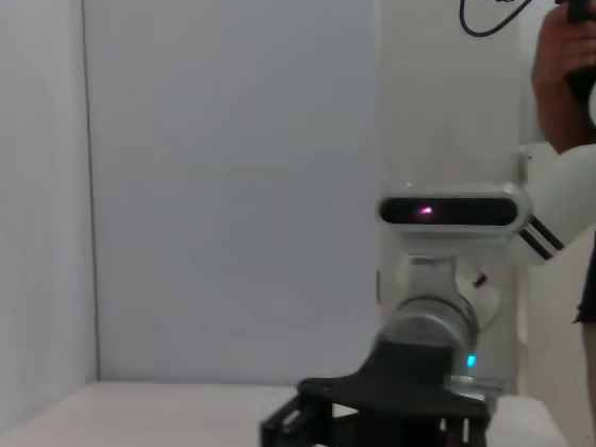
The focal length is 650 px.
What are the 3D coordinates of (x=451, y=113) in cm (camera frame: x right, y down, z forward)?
(33.4, -24.0, 143.0)

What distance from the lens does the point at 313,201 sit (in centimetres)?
79.9

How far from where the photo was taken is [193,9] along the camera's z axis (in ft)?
2.609

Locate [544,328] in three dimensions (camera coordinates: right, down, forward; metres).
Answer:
(0.541, 0.231, 1.449)

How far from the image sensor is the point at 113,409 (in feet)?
2.547

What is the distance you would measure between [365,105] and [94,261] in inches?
15.80

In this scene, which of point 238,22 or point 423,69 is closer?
point 238,22

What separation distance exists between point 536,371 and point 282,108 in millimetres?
982

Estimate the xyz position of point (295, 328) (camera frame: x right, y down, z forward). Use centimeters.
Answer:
(-0.3, 13.4, 82.2)

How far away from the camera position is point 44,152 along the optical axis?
73.6 centimetres

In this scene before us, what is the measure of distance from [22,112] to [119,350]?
0.339 m

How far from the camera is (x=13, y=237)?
68.0 centimetres

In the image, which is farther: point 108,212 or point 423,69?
point 423,69

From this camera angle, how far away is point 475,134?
143.1cm

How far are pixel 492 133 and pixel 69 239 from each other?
973 mm

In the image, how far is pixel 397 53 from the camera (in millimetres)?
1431

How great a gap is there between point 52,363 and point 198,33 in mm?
431

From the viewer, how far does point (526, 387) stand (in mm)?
1463

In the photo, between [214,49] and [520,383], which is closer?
[214,49]

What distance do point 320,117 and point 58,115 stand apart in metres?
0.310

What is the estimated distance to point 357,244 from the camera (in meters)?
0.796
